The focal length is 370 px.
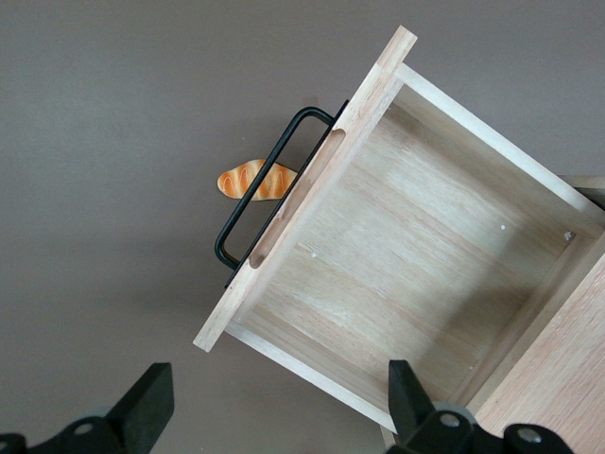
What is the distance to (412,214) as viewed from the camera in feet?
1.323

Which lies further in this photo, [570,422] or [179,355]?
[179,355]

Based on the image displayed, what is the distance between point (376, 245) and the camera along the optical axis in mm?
408

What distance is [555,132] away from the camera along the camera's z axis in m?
0.613

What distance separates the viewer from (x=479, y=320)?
41.3 cm

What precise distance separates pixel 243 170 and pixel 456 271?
37.0cm

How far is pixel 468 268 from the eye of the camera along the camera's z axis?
16.20 inches

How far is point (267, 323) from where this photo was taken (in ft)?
1.227

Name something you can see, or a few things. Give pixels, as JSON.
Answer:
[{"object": "handle", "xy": [269, 184]}]

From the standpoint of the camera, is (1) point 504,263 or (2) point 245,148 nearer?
(1) point 504,263

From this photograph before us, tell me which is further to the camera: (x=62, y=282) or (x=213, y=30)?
(x=62, y=282)

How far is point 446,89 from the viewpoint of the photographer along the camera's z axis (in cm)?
60.1

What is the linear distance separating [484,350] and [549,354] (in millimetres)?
113

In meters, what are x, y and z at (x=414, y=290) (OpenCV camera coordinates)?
(0.124, 0.067, 0.416)

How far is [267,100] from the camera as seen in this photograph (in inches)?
23.83

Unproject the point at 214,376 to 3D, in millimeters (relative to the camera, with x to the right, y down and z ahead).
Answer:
(-168, 267, 674)

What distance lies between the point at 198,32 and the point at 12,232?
0.470 m

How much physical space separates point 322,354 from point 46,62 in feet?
2.066
